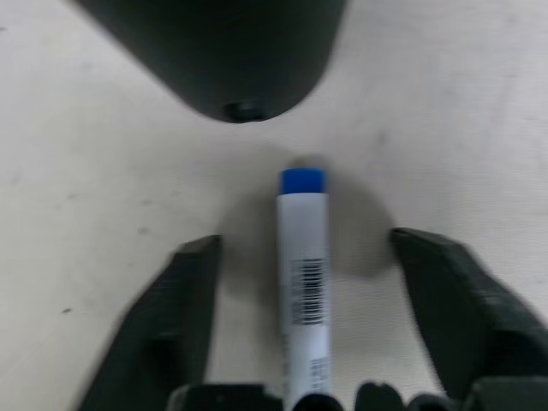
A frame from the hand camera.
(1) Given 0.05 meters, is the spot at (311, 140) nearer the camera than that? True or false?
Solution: false
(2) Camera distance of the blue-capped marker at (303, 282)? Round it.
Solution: 0.10 meters
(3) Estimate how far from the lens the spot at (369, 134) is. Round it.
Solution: 0.11 meters
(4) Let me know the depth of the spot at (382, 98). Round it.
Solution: 0.11 meters
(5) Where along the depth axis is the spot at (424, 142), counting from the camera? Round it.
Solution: 0.11 meters
